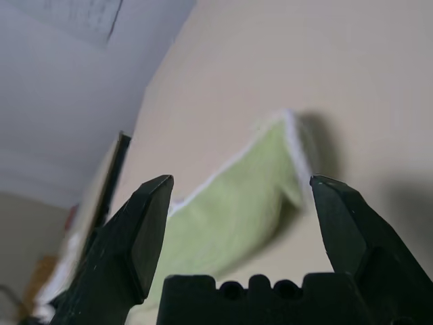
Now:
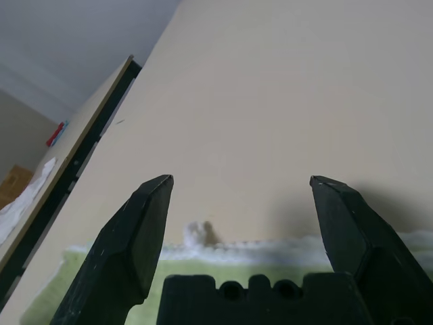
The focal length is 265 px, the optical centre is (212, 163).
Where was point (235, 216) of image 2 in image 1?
[189, 191]
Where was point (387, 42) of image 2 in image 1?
[234, 92]
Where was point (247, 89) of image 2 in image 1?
[190, 130]
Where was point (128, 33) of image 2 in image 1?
[113, 115]
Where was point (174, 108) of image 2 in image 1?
[156, 156]
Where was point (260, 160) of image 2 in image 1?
[197, 163]
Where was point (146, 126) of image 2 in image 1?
[142, 175]
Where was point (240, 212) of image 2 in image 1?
[191, 188]
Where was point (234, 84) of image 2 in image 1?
[184, 130]
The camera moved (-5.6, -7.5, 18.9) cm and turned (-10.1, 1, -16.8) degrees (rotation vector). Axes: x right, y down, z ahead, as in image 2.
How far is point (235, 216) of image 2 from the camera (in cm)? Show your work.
Match in image 1: (189, 191)
Lens distortion: small
With the camera's turn undone = (189, 191) rotated by (10.1, -1, 16.8) degrees = (184, 136)
Parallax in y = 136 − 216 = -80 px
Pixels from centre = 136 − 163 = -27 px
Depth = (focal length × move down − pixels from centre × move ahead) / parallax = (265 × (-7.5) − (-27) × 18.9) / (-80) = (-1987.5 − (-510.3)) / (-80) = -1477.2 / (-80) = 18.5 cm
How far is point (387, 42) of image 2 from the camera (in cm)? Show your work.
Match in image 1: (234, 92)
Lens distortion: small
With the camera's turn undone = (234, 92) rotated by (10.1, -1, 16.8) degrees = (259, 49)
Parallax in x = 259 − 387 = -128 px
Pixels from centre = 259 − 212 = 47 px
Depth = (focal length × move right − pixels from centre × move ahead) / parallax = (265 × (-5.6) − 47 × 18.9) / (-128) = (-1484 − 888.3) / (-128) = -2372.3 / (-128) = 18.5 cm
